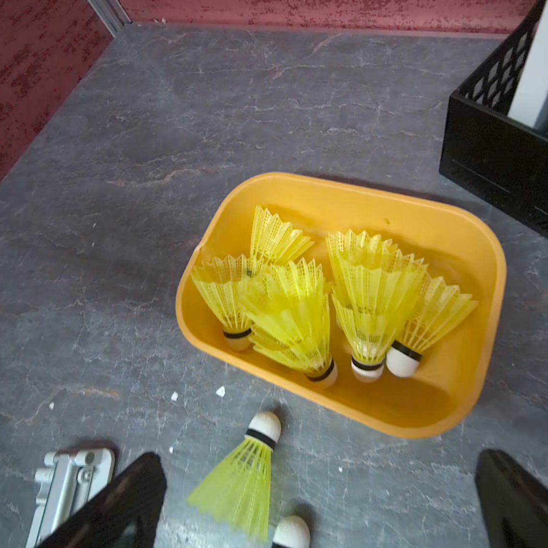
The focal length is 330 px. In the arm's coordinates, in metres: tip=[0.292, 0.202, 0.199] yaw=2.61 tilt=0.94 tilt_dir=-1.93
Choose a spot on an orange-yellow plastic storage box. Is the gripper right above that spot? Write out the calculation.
Orange-yellow plastic storage box: at (417, 406)
Spot straight below the gripper: (375, 463)
Gap right in the picture ≈ 0.037 m
Gap up in the picture ≈ 0.038 m
Picture right, in the arm's axes = (cos(yaw), sin(yaw)) = (cos(2.61), sin(2.61)) = (-0.862, 0.507)
Picture up, in the arm's axes = (-sin(yaw), cos(yaw)) = (-0.507, -0.862)
Move = gap right × picture right + gap up × picture up = 0.037 × (-0.862, 0.507) + 0.038 × (-0.507, -0.862) = (-0.051, -0.014) m
Target = tip + move = (0.292, 0.202) + (-0.051, -0.014) = (0.241, 0.188) m
Length of the move = √((-0.051)² + (-0.014)²) = 0.053 m
Lined up (within 0.02 m)? 0.053 ≥ 0.02, so no
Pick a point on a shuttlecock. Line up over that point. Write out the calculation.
Shuttlecock: at (232, 494)
Spot straight below the gripper: (375, 463)
Gap right in the picture ≈ -0.098 m
Gap up in the picture ≈ -0.018 m
Picture right, in the arm's axes = (cos(yaw), sin(yaw)) = (cos(2.61), sin(2.61)) = (-0.862, 0.507)
Picture up, in the arm's axes = (-sin(yaw), cos(yaw)) = (-0.507, -0.862)
Move = gap right × picture right + gap up × picture up = -0.098 × (-0.862, 0.507) + (-0.018) × (-0.507, -0.862) = (0.094, -0.034) m
Target = tip + move = (0.292, 0.202) + (0.094, -0.034) = (0.386, 0.168) m
Length of the move = √(0.094² + (-0.034)²) = 0.100 m
Lined up already (within 0.02 m)? 0.100 ≥ 0.02, so no
